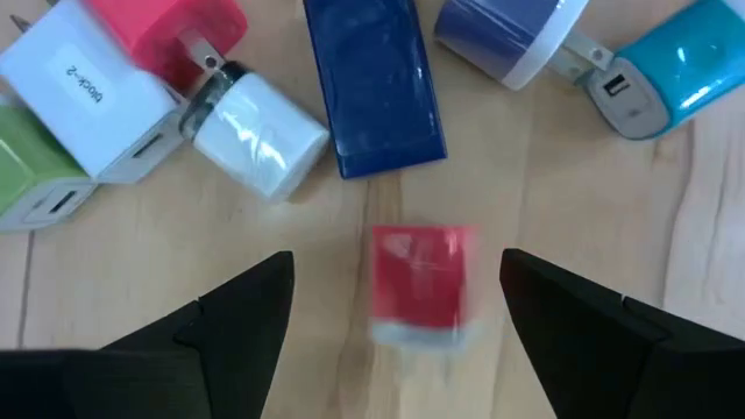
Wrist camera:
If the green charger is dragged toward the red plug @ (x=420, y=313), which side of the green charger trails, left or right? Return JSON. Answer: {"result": "left"}
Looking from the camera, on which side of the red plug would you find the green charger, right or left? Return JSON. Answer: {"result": "left"}
